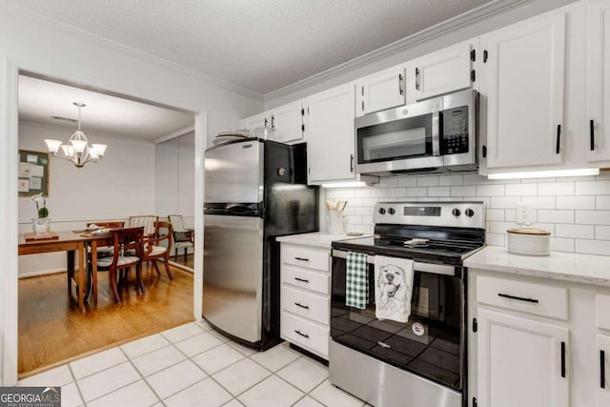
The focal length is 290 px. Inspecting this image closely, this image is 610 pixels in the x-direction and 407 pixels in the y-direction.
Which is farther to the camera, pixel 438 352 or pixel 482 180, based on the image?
pixel 482 180

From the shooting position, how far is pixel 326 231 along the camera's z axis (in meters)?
2.73

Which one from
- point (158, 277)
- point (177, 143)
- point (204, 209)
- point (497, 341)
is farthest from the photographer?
point (177, 143)

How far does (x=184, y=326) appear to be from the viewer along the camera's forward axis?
2.76 metres

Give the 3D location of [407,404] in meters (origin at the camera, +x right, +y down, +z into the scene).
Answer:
(0.56, 1.09, 1.55)

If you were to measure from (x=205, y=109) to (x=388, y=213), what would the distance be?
6.85 ft

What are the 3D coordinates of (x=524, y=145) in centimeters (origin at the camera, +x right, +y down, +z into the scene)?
(116, -31, 151)

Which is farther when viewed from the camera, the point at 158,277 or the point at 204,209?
the point at 158,277

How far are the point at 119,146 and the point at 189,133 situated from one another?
1.51 m

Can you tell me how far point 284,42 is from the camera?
2285 mm

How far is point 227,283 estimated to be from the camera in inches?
97.8

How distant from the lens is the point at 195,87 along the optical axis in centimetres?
284

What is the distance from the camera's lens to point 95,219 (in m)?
5.18

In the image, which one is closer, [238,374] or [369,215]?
[238,374]

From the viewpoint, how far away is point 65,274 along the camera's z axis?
478 centimetres

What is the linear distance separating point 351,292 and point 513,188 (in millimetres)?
1194

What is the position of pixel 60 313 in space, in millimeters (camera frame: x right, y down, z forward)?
(-2630, 1179, 3068)

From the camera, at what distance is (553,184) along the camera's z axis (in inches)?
64.9

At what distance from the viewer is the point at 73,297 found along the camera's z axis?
3586mm

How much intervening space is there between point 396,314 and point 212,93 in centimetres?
269

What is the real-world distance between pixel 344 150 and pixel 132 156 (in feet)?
16.4

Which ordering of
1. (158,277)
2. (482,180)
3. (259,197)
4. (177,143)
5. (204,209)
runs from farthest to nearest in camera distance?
(177,143) → (158,277) → (204,209) → (259,197) → (482,180)

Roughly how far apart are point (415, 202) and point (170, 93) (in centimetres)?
237
